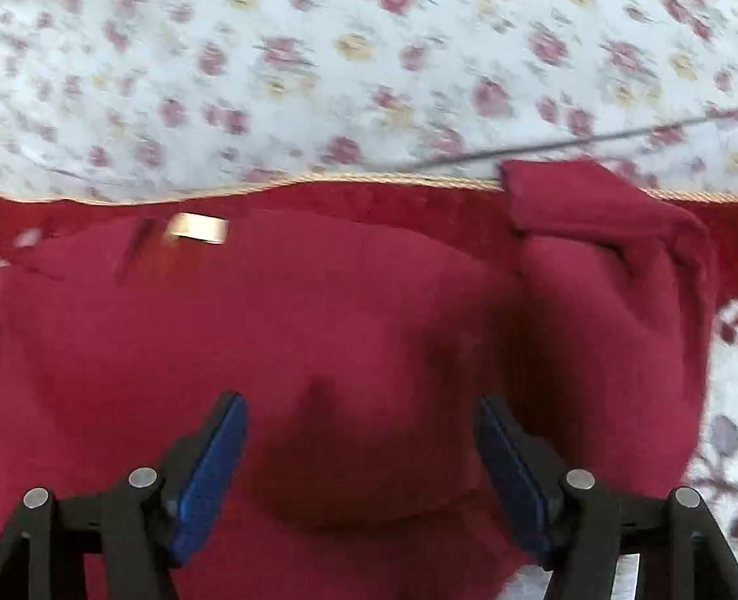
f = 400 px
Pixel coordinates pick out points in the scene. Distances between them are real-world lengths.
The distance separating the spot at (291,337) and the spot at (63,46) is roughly 44.7cm.
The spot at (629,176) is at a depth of 24.9cm.
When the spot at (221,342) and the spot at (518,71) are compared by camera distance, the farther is the spot at (518,71).
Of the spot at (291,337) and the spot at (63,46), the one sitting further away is the spot at (63,46).
